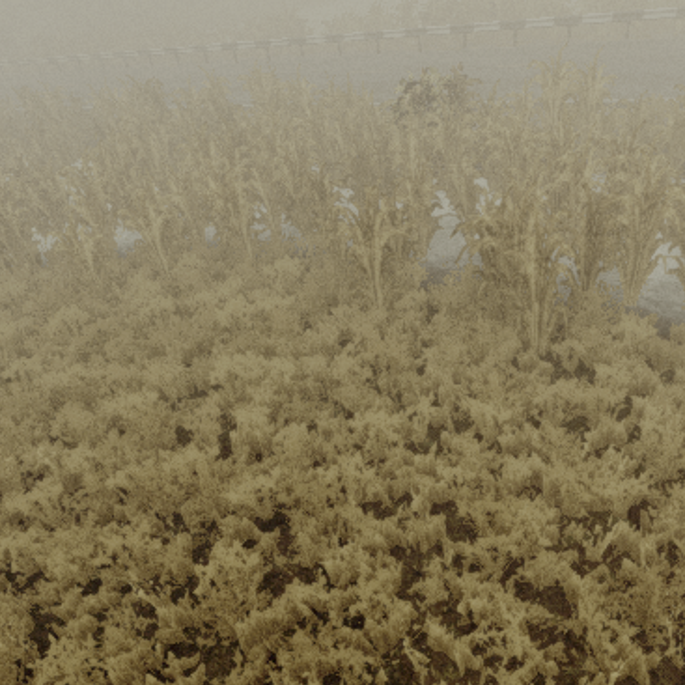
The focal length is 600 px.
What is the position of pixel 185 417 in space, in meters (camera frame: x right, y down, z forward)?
(-1.93, 0.97, 7.45)

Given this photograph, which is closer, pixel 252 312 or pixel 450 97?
pixel 252 312

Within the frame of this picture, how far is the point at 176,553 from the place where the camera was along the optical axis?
19.1 ft

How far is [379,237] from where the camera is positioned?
8843 mm

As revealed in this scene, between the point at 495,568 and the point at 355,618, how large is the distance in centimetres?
135

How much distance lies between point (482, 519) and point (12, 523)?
543 centimetres

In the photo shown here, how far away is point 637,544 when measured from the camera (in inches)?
200

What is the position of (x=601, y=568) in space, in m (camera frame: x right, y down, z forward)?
(2.26, 1.97, 4.89)

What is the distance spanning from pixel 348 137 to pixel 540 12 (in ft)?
48.5

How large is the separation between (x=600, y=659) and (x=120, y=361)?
7518 mm

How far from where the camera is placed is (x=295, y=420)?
749cm

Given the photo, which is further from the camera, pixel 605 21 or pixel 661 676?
pixel 605 21

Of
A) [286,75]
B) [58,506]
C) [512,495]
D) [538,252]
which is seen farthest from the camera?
[286,75]

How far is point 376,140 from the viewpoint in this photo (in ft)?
44.0

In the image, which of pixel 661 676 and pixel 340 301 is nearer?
pixel 661 676

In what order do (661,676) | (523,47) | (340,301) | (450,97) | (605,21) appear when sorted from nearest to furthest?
(661,676)
(340,301)
(450,97)
(605,21)
(523,47)

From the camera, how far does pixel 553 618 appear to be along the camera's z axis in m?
4.82

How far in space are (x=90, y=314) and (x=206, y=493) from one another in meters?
5.72

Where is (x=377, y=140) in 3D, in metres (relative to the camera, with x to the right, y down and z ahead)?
(0.80, -4.24, 13.42)

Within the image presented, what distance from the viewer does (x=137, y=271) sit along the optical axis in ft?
39.1

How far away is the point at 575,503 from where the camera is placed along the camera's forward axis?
5621mm
